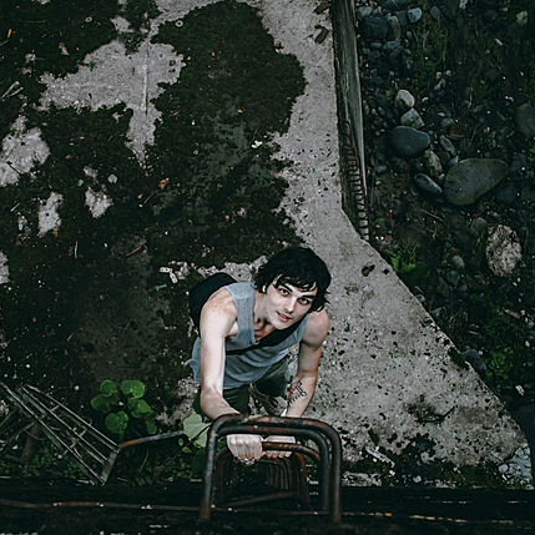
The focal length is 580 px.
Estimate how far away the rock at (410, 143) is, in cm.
353.1
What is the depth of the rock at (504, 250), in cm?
343.8
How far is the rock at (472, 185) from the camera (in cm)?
346.5
